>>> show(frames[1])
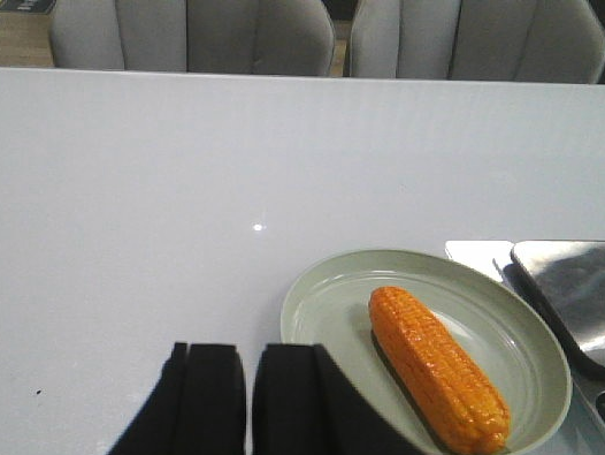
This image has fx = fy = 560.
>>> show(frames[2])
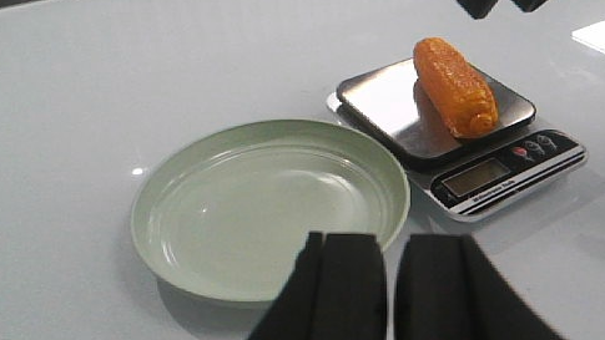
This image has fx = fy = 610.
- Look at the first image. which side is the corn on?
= right
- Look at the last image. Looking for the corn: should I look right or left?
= right
